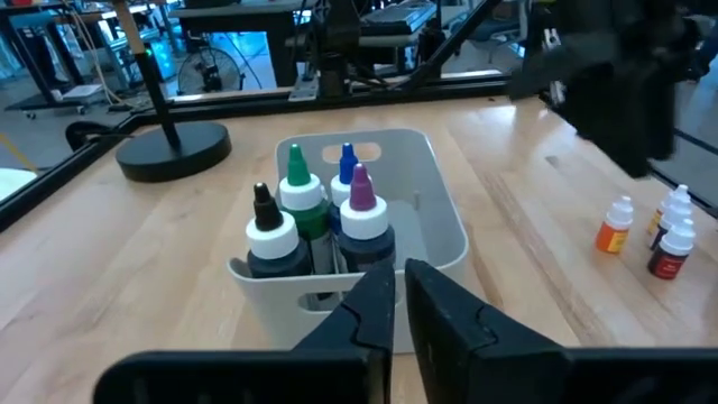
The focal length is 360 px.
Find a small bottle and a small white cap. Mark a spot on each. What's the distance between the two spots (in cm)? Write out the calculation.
Small bottle: at (611, 235), depth ≈ 30.5 cm
Small white cap: at (273, 245), depth ≈ 20.1 cm
Difference in the image plane ≈ 26.1 cm
Depth difference = 30.5 - 20.1 = 10.4 cm
Total distance = sqrt(difference in the image plane^2 + depth difference^2) = sqrt(26.1^2 + 10.4^2) = 28.1 cm
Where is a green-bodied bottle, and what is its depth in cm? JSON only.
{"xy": [305, 203], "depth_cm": 24.2}
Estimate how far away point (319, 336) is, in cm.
6.3
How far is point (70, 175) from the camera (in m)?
0.511
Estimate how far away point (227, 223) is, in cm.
39.2
